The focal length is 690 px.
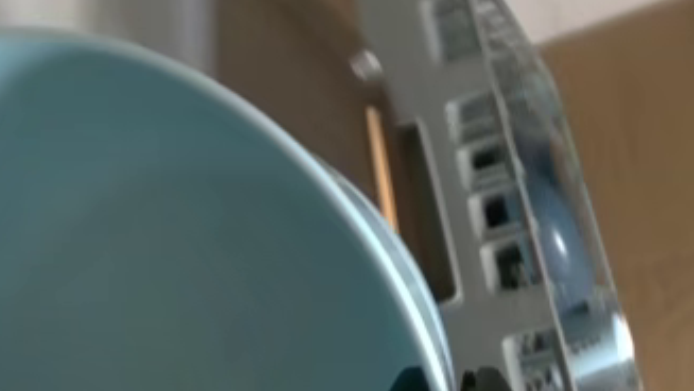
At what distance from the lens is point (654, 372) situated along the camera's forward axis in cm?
100.5

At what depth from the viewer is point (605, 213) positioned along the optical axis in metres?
1.07

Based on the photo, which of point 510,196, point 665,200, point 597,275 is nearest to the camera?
point 510,196

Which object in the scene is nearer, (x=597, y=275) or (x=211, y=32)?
(x=211, y=32)

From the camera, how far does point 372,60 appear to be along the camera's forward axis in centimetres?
57.6

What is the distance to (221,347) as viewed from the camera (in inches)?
5.48

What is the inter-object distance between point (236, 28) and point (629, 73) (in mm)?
861

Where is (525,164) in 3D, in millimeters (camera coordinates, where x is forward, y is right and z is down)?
(623, 166, -29)

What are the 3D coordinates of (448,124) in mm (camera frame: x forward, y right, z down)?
(547, 83, -57)

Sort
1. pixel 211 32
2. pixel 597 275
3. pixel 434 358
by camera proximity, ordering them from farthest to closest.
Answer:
pixel 597 275 → pixel 211 32 → pixel 434 358

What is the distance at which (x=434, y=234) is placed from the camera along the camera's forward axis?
538 millimetres

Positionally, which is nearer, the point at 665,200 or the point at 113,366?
the point at 113,366

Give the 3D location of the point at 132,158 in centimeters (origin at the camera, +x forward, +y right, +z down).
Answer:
(12.7, -3.7, -0.7)

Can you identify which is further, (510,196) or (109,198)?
(510,196)

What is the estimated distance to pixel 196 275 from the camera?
137 mm

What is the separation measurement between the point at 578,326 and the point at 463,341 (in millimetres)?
280

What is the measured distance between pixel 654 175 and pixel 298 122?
2.613 ft

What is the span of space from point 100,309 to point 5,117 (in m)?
0.04

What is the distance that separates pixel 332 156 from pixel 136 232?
0.33 meters

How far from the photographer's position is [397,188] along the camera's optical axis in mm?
546

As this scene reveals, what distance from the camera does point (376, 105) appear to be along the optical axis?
1.839 ft

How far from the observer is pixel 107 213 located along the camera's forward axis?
0.442 feet

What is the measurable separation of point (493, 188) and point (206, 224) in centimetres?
42.4
